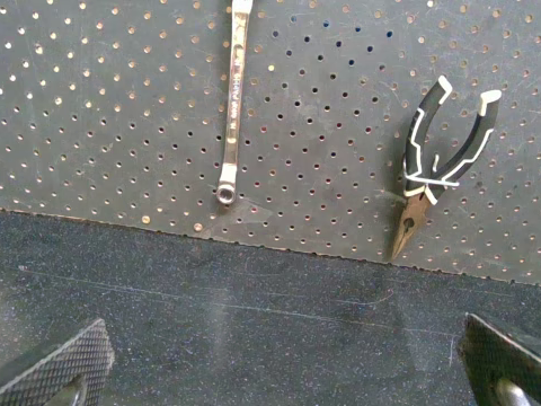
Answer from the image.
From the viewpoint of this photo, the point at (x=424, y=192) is 0.306m away.
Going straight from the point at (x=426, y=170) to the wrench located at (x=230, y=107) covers 0.184m.
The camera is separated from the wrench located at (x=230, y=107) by 0.311m.
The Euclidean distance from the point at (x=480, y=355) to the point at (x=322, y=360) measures 0.198m.
